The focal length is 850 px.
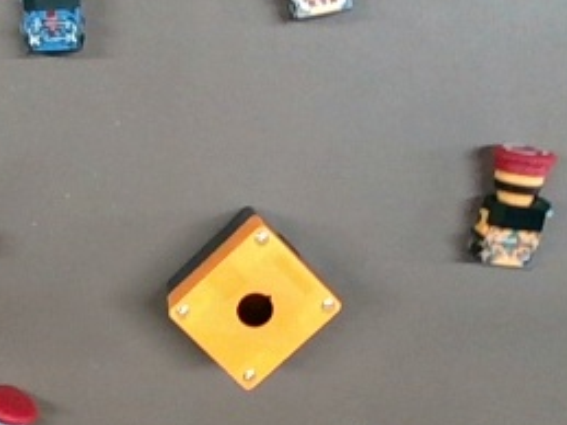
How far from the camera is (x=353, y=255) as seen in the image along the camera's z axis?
576 mm

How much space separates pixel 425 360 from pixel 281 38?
24.0 cm

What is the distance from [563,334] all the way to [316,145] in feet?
0.72

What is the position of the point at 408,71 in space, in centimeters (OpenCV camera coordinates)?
(7.6, -8.8, 55.7)

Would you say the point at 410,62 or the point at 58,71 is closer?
the point at 58,71

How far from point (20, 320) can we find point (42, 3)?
20.8 centimetres

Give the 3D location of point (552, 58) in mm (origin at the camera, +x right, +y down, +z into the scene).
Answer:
(166, -96, 571)

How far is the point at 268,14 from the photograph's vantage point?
0.54 metres

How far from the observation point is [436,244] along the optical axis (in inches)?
23.00

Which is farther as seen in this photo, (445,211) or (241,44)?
(445,211)

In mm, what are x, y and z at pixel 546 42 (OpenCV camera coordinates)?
(161, -105, 568)

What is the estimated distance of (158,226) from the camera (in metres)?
0.55

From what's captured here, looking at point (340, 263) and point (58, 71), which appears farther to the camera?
point (340, 263)

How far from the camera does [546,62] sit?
57.1 centimetres

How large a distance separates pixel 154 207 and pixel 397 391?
0.21 meters

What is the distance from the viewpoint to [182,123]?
54.0 cm

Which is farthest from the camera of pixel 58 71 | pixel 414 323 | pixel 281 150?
pixel 414 323

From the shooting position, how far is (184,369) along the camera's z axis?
574 mm

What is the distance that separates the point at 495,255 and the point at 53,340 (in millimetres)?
293

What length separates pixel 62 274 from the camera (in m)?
0.55

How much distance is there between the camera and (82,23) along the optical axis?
0.50 m

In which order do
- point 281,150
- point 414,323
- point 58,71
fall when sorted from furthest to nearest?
point 414,323 > point 281,150 > point 58,71

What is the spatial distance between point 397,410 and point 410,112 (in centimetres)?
20.6
